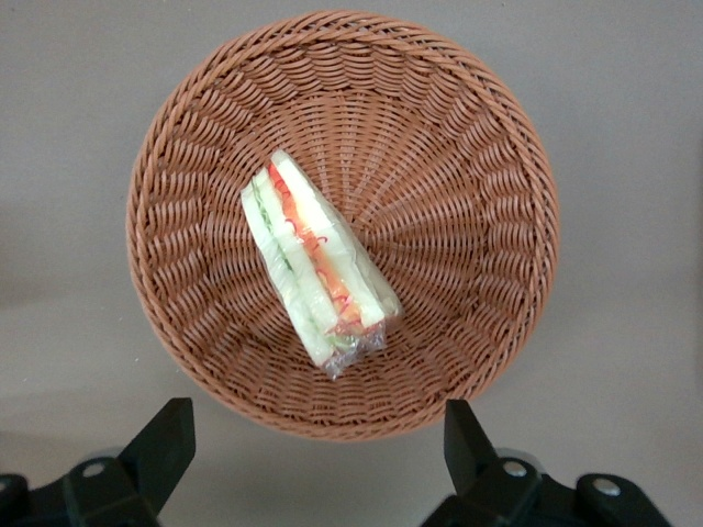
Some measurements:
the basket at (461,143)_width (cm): 29
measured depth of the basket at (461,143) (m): 0.31
